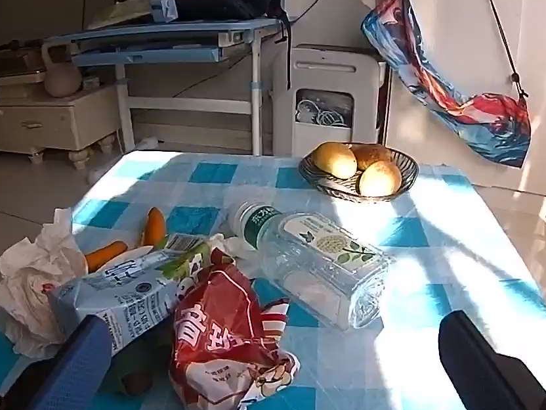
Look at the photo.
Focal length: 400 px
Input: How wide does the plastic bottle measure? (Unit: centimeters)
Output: 6.8 centimeters
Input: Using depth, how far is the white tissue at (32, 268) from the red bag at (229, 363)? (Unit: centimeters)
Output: 16.1 centimeters
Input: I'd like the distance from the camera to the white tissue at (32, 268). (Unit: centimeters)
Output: 25.4 centimeters
